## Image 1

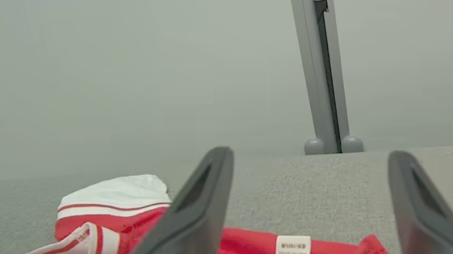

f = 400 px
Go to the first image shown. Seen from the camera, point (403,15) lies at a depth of 55.9 cm.
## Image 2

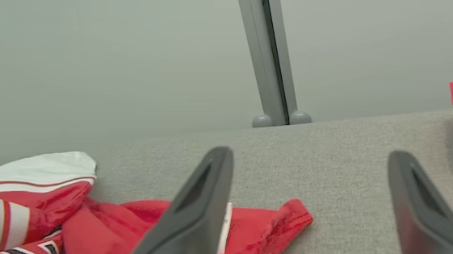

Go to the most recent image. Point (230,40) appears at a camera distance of 66.4 cm.
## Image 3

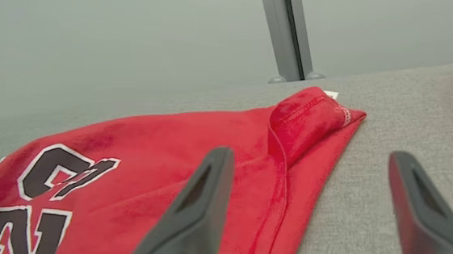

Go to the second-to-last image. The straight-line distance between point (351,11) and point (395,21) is 7.0 cm.
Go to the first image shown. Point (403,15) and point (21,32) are 68.6 cm apart.
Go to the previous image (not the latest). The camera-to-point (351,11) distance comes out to 58.7 cm.
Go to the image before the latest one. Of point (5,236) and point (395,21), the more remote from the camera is point (395,21).
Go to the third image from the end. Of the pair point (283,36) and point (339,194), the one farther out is point (283,36).
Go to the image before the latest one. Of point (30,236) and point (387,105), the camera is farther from point (387,105).
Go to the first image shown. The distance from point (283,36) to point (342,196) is 38.0 cm.
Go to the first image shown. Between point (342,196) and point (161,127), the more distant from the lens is point (161,127).
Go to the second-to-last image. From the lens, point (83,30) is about 72.4 cm away.
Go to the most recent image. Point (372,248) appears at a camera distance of 19.1 cm.
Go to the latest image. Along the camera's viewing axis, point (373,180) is 23.1 cm out.
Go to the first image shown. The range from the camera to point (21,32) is 82.1 cm.
